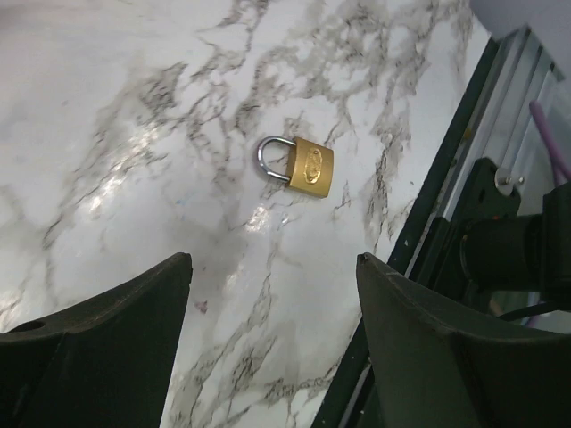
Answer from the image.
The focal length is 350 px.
**For alignment with the brass padlock seen at (310, 162), is a left correction of the hand required? Reply YES or NO.**
NO.

**How much farther forward along the gripper's axis is the brass padlock seen at (310, 162) than the fingertips? A rough figure will do.**
Approx. 11 centimeters.

